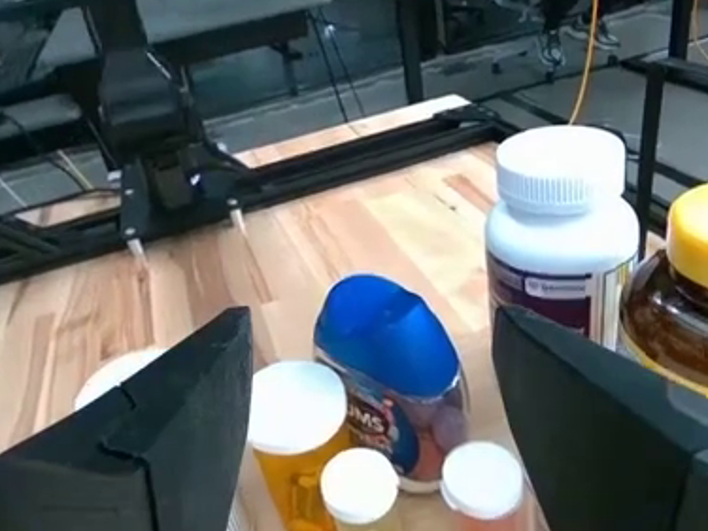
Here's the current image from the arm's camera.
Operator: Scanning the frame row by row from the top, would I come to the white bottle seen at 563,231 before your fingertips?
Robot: Yes.
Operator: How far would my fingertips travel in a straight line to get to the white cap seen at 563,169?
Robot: The straight-line distance between the gripper tips and the white cap seen at 563,169 is 0.157 m.
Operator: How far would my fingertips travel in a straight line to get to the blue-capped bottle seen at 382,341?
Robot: The straight-line distance between the gripper tips and the blue-capped bottle seen at 382,341 is 0.125 m.
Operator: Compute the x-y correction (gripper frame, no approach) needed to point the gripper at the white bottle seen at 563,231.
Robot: In the gripper's own frame, pointing the fingers straight at the white bottle seen at 563,231 calls for a shift of 0.084 m right and 0.031 m down.
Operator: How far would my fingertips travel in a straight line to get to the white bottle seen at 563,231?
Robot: The straight-line distance between the gripper tips and the white bottle seen at 563,231 is 0.159 m.
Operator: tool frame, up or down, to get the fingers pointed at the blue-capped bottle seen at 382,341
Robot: For pointing at the blue-capped bottle seen at 382,341, the required vertical shift in the end effector's frame is down.
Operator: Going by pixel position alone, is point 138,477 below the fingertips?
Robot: Yes.
